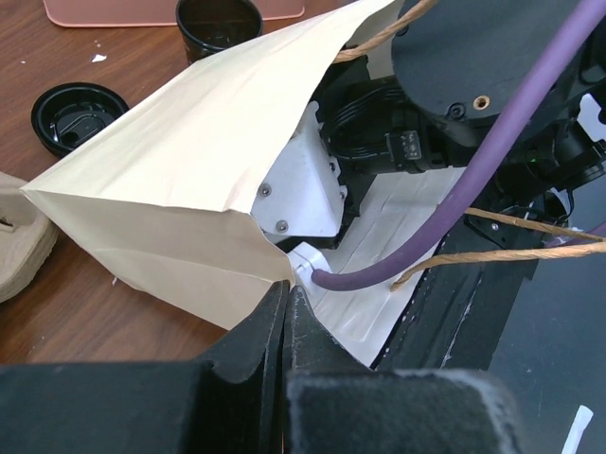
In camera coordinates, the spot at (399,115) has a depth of 8 in.
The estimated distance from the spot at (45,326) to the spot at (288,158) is 12 in.
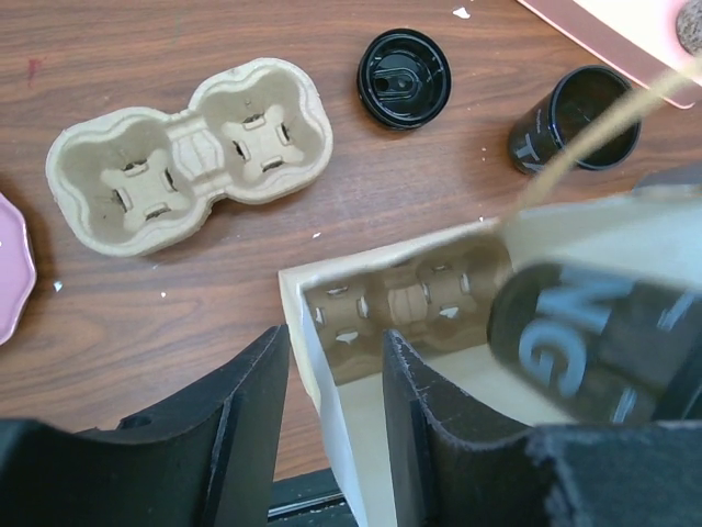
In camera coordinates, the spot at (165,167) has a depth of 14 in.
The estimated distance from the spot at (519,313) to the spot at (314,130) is 9 in.
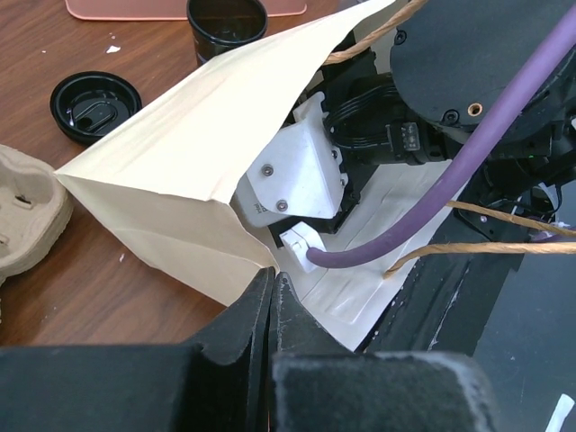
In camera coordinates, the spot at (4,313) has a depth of 13 in.
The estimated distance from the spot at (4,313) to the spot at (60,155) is 7 in.
